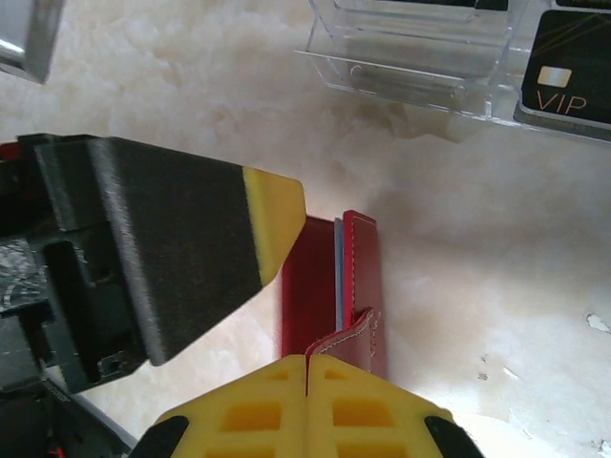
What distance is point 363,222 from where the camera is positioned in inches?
7.25

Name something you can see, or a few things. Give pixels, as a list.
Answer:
- card holder (325, 277)

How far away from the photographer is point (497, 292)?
7.22 inches

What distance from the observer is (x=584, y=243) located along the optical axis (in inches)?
6.61

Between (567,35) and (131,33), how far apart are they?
1.092 feet

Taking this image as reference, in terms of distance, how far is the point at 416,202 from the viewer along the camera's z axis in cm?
20.5

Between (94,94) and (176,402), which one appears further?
(94,94)

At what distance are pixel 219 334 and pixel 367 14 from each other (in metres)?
0.228

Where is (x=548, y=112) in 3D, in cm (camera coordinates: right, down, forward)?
(11.0, -5.5, 16.8)

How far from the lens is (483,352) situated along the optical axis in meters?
0.184

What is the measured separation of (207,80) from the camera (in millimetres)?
283

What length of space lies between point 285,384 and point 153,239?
46 mm

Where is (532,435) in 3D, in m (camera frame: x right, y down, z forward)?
(0.105, 0.094, 0.173)

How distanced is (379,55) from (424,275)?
12.9 centimetres

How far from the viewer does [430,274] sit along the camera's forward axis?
0.199m

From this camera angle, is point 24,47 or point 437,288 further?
point 437,288

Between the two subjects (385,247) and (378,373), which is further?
(385,247)

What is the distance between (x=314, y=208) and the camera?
23.3 centimetres
